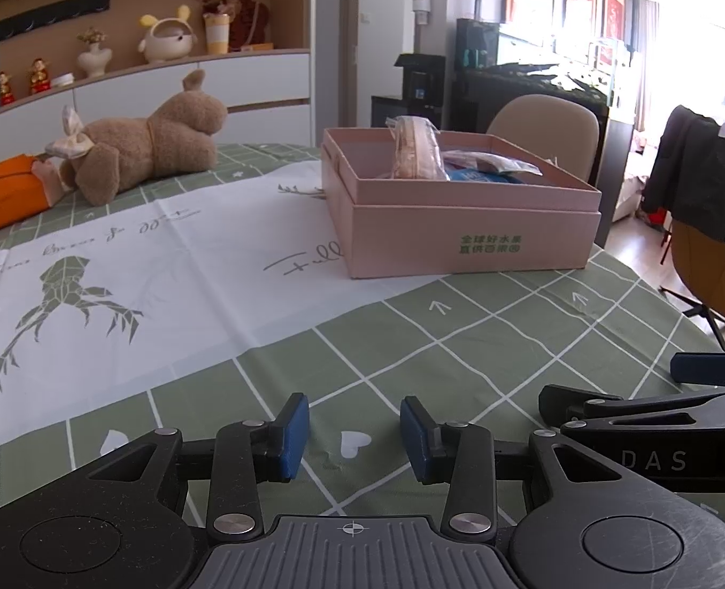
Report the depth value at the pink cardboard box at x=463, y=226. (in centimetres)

The depth is 25.8 centimetres.

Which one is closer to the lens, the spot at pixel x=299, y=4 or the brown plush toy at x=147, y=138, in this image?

Closer: the brown plush toy at x=147, y=138

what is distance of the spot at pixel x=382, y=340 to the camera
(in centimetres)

I'd say 21.7 centimetres.

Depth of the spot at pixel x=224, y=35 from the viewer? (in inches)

Maybe 44.9 inches.

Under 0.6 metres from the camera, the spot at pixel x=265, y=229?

Yes

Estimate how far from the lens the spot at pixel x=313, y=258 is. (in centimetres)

It's 29.1 centimetres away.

